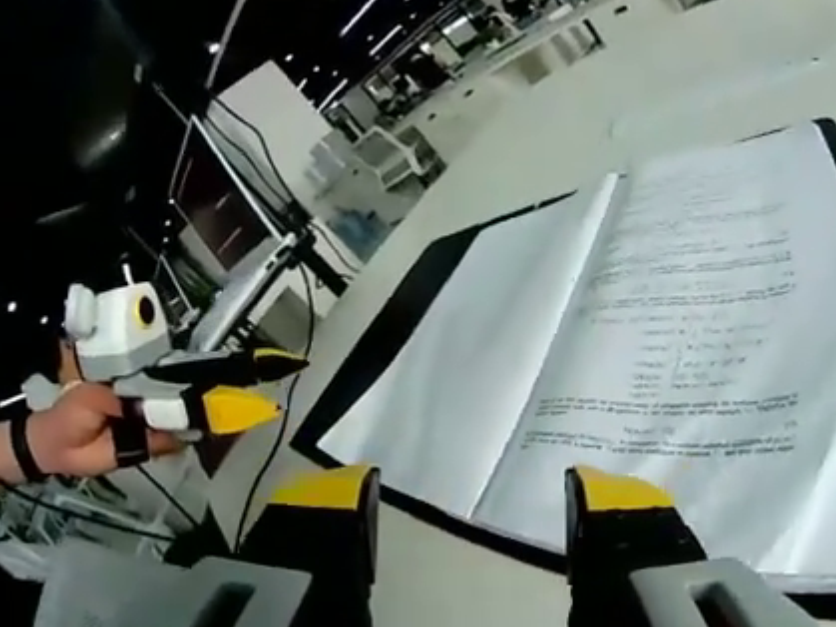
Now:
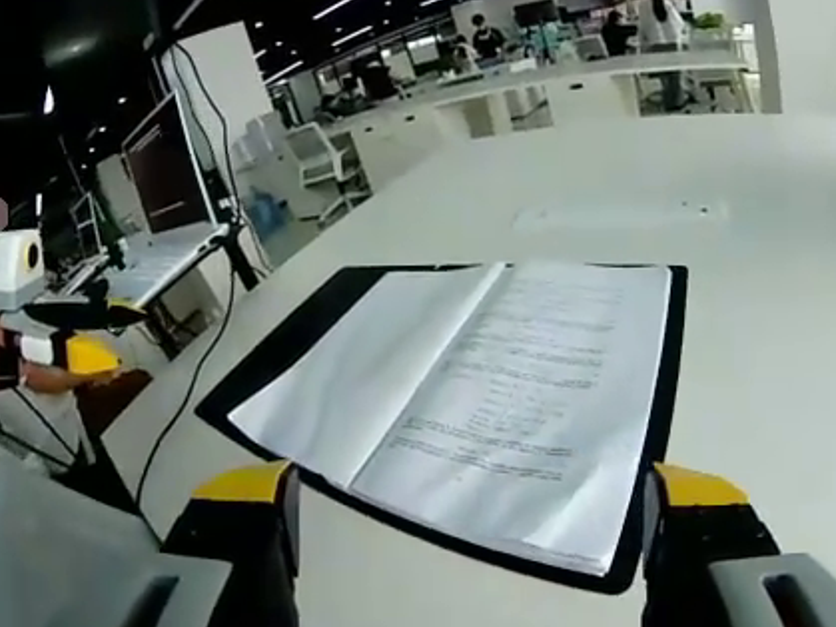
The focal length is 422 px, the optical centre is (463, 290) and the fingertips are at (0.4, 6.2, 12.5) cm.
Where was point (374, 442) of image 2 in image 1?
[499, 445]
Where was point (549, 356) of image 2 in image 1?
[717, 264]
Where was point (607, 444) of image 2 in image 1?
out of view
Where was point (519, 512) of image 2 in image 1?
[744, 515]
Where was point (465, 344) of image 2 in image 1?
[598, 279]
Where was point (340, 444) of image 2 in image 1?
[455, 456]
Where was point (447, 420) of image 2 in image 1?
[599, 391]
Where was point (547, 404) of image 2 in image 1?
[737, 331]
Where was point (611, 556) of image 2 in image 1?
out of view
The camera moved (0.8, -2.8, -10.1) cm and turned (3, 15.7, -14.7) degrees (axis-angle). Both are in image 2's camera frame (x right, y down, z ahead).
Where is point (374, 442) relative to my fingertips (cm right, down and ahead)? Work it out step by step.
Match in image 1: (499, 445)
Lens distortion: too large to triangulate
Depth ≈ 30.3 cm
Right of the camera ≈ -6.8 cm
Down from the camera ≈ 11.6 cm
From the fingertips = (right, down, depth) − fingertips = (-6.8, 11.6, 30.3) − (0.4, 6.2, 12.5) = (-7.2, 5.4, 17.8) cm
Between the fingers? no
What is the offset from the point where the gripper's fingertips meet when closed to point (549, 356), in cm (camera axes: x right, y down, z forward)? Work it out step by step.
Match in image 1: (717, 264)
Lens distortion: too large to triangulate
Depth ≈ 33.0 cm
Right of the camera ≈ 6.9 cm
Down from the camera ≈ 5.3 cm
From the fingertips = (right, down, depth) − fingertips = (6.9, 5.3, 33.0) − (0.4, 6.2, 12.5) = (6.5, -0.9, 20.5) cm
Between the fingers? no
